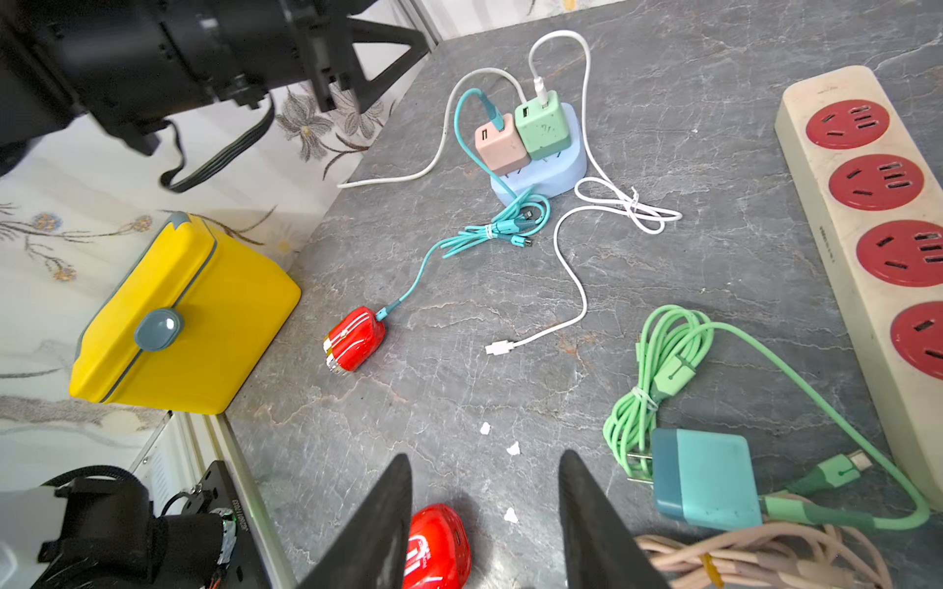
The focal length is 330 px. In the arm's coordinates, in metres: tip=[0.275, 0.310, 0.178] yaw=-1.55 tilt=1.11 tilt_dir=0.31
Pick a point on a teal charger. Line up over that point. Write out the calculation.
Teal charger: pixel (705, 483)
Going straight down, the gripper lands at: (607, 496)
Gap right in the image ≈ 0.056 m
Gap up in the image ≈ 0.004 m
Image right, in the arm's axes = (cos(yaw), sin(yaw)) = (cos(-1.55), sin(-1.55)) = (0.021, -1.000)
Image up, in the arm's axes = (-sin(yaw), cos(yaw)) = (1.000, 0.021)
Move = gap right × image right + gap up × image up = 0.056 × (0.021, -1.000) + 0.004 × (1.000, 0.021) = (0.005, -0.056) m
Target = tip + move = (0.275, 0.310) + (0.005, -0.056) = (0.280, 0.254) m
Distance to move = √(0.005² + (-0.056)²) = 0.056 m
Lined up to begin with (within 0.02 m)? 0.056 ≥ 0.02, so no
